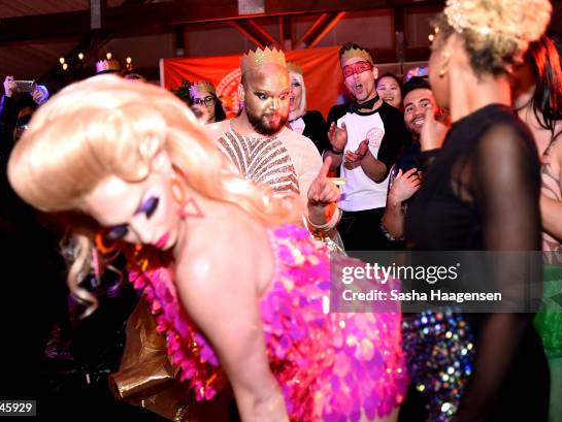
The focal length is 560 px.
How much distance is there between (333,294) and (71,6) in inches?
370

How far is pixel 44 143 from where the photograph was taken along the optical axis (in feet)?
3.64

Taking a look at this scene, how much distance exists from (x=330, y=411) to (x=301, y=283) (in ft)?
1.09

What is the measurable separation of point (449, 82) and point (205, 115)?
2.93 m

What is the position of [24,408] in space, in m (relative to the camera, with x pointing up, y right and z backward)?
(-0.74, -0.97, -2.10)

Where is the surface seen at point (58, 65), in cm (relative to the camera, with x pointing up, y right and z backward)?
(248, -380, -949)

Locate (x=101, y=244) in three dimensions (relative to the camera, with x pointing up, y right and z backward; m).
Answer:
(-0.07, -0.40, -1.24)

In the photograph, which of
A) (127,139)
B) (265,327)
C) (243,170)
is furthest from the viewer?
(243,170)

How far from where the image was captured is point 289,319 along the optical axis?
54.3 inches

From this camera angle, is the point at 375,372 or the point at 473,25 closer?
the point at 473,25

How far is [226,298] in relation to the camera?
1166 mm

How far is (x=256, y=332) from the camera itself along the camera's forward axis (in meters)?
1.22

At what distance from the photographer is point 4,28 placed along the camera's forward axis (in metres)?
8.12

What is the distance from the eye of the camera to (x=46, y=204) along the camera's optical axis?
3.89ft

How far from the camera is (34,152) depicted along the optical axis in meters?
1.12

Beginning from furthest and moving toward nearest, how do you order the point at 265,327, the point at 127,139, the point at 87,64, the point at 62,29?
the point at 87,64 > the point at 62,29 > the point at 265,327 > the point at 127,139

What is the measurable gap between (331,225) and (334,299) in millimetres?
803

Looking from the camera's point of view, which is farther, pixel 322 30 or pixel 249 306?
pixel 322 30

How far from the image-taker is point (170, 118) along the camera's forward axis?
1.25 meters

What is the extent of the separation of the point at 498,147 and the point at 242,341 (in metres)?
0.65

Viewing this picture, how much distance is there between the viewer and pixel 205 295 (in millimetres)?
1158

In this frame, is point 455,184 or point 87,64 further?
point 87,64

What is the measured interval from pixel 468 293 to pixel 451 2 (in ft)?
2.15
